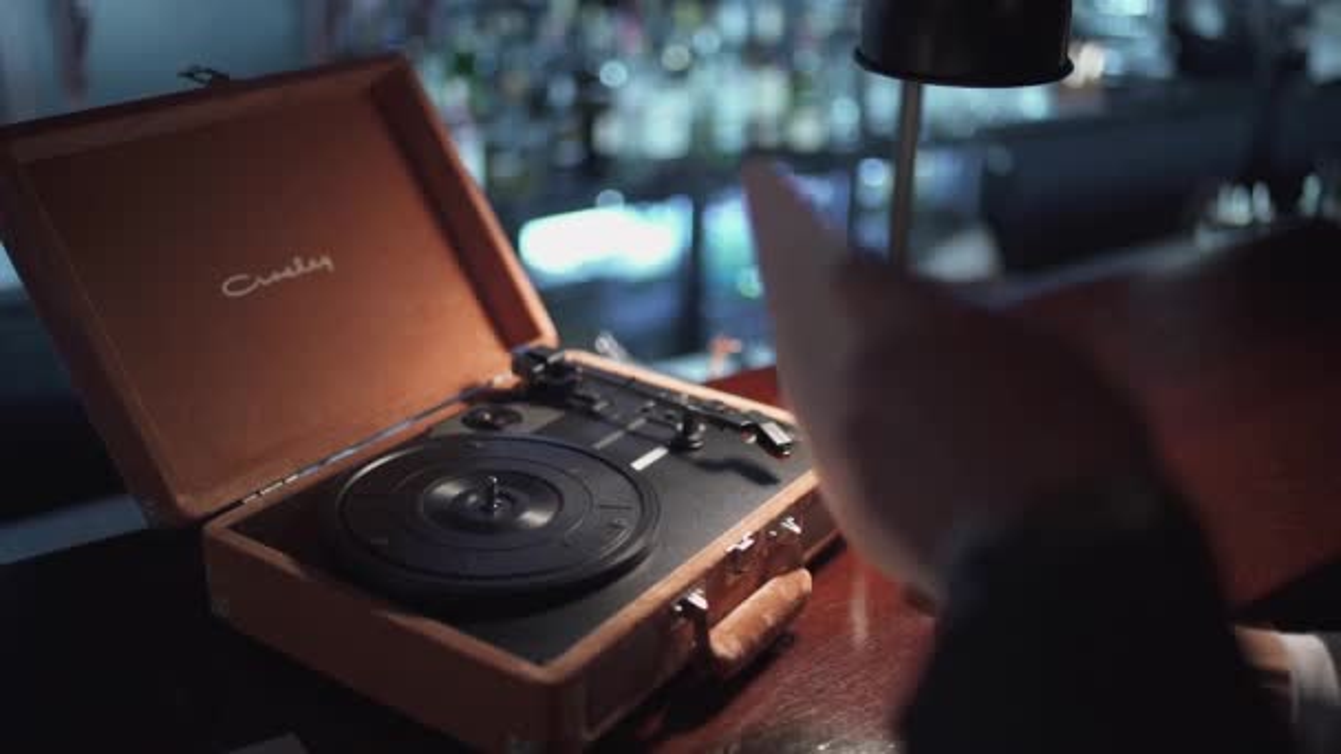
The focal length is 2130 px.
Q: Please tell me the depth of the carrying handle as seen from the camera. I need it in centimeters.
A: 125
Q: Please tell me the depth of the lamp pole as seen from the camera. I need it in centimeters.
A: 143
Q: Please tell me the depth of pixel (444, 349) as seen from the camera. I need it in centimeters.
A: 151
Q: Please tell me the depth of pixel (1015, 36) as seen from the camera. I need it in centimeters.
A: 128
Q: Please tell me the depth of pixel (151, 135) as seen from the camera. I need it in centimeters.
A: 140
